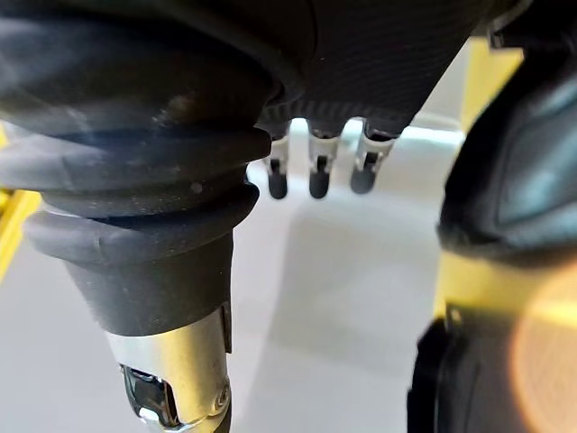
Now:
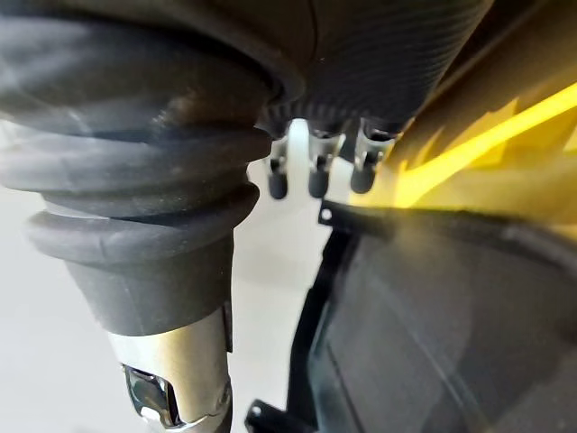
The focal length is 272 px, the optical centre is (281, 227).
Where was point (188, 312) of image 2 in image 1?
on the gripper
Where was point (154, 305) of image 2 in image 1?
on the gripper
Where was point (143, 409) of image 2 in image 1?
on the gripper
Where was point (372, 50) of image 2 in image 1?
on the gripper
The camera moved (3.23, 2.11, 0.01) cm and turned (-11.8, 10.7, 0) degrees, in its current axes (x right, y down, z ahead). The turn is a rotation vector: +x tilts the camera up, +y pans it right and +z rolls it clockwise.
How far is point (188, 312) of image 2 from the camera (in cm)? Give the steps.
Same point in image 1: it moves with the camera, so can't triangulate
Estimated depth ≈ 8.3 cm
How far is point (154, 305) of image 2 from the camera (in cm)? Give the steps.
Same point in image 1: it moves with the camera, so can't triangulate
Estimated depth ≈ 7.6 cm
